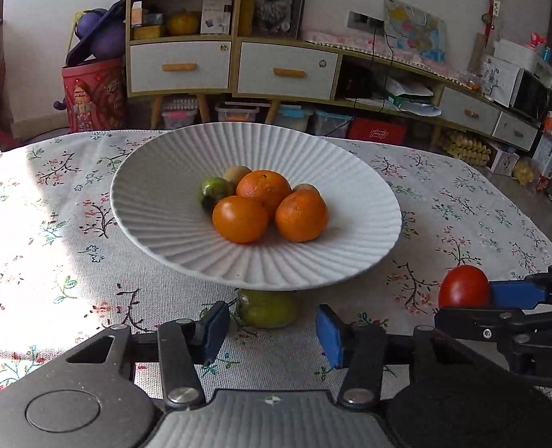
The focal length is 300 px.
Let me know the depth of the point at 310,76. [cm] Roughly 101 cm.
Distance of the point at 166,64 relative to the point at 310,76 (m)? Roughly 0.53 m.
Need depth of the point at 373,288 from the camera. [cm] Roughly 19 cm.
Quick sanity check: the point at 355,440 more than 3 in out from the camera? No.
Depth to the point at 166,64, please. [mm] Roughly 885 mm.
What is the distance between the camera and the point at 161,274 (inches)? Roughly 7 in.
